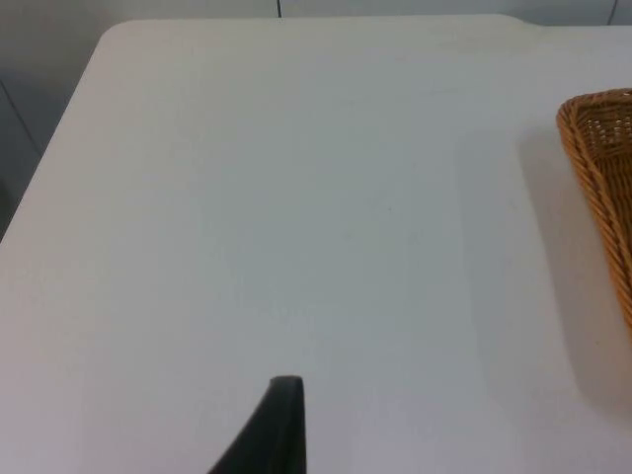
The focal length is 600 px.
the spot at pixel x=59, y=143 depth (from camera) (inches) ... 24
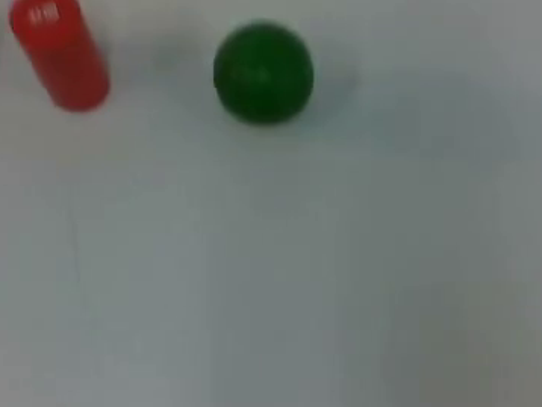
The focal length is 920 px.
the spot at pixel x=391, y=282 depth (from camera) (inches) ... 15
